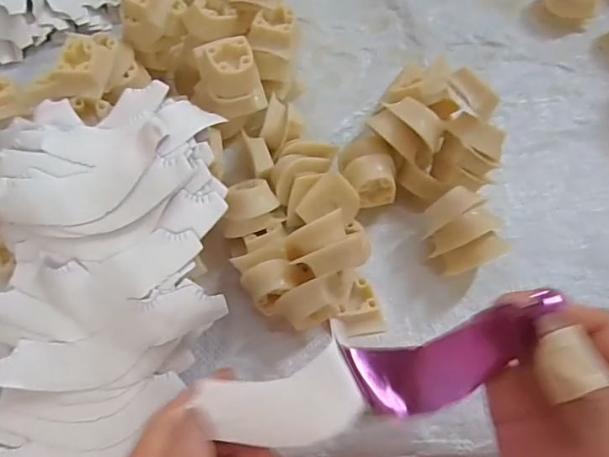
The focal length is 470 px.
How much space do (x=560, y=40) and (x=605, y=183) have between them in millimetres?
152

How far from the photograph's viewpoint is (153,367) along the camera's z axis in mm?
279

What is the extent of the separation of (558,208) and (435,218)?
0.114 metres

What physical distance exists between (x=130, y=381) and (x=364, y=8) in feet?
1.322

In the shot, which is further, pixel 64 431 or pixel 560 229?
pixel 560 229

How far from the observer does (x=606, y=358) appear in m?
0.207

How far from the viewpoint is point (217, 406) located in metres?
0.212

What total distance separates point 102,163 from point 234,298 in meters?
0.131

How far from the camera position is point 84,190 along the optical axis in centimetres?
26.4

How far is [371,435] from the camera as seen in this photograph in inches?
12.16

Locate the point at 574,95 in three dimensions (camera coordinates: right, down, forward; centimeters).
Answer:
(22.3, -11.2, 43.8)

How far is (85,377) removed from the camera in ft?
0.882

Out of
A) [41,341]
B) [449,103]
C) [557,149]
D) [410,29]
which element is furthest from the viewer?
[410,29]

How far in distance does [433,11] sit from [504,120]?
13.1 centimetres

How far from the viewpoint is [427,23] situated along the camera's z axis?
0.459m

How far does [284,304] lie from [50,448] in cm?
17.3

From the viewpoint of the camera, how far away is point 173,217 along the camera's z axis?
274mm

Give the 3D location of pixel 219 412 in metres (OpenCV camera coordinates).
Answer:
(-0.040, 0.084, 0.211)

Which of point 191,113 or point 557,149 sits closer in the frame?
point 191,113

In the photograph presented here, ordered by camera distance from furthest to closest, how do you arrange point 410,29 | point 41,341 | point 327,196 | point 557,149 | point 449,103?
point 410,29, point 557,149, point 449,103, point 327,196, point 41,341

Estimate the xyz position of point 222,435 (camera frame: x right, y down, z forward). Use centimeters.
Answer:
(-3.8, 9.4, 21.0)

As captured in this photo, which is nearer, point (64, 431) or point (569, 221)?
point (64, 431)

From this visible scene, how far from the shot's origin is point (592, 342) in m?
0.210
